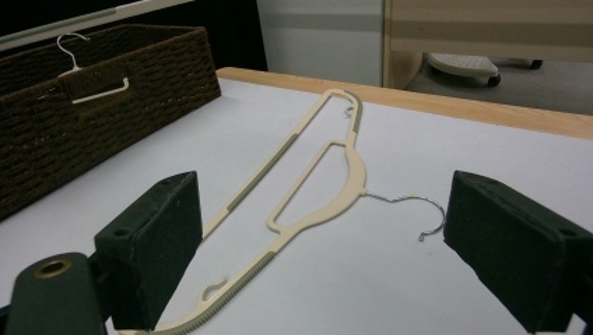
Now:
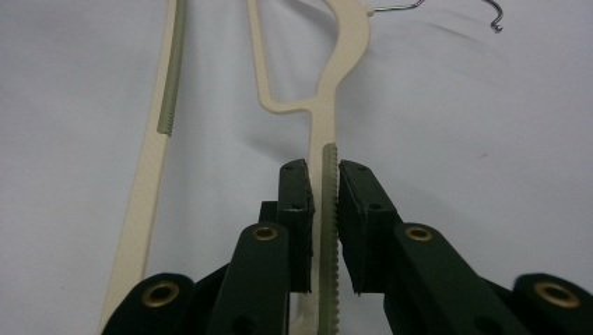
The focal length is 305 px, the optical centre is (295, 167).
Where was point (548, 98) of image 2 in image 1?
hidden
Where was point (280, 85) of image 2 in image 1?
[296, 215]
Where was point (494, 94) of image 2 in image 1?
[438, 210]
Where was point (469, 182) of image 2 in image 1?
[418, 271]
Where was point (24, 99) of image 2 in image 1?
hidden
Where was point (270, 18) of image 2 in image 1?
[291, 173]
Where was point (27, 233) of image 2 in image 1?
hidden
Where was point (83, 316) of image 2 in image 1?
out of view
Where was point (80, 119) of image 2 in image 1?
hidden
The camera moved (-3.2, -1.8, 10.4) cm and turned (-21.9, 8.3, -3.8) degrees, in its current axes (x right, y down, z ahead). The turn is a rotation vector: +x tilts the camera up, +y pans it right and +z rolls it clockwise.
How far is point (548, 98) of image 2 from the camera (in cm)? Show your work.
Same point in image 1: hidden, so can't triangulate
Depth ≈ 18.4 cm
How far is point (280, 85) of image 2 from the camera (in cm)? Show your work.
Same point in image 1: (296, 215)
Lens distortion: small
Without the rotation = (296, 215) rotated by (21.9, -8.3, 3.8) degrees = (251, 95)
Parallax in x = 251 − 280 = -29 px
Pixels from centre = 251 − 295 = -44 px
Depth = (focal length × move right − pixels from centre × move ahead) / parallax = (305 × (-3.2) − (-44) × 10.4) / (-29) = (-976 − (-457.6)) / (-29) = -518.4 / (-29) = 17.9 cm
